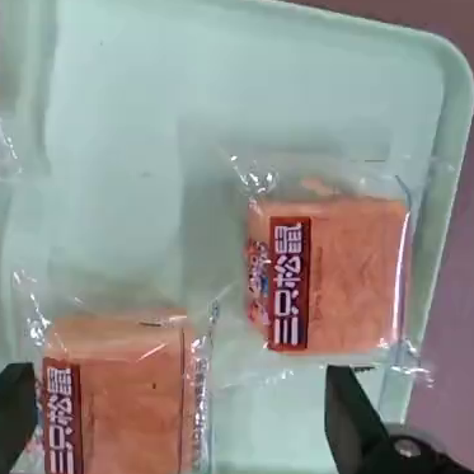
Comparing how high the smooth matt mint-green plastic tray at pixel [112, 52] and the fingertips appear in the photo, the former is higher.
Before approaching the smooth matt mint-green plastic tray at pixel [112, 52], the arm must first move 1.7 inches to the left and 4.7 inches up.
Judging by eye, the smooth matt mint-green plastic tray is 9.8 inches from the camera.
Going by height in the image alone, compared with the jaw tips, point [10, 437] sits lower.
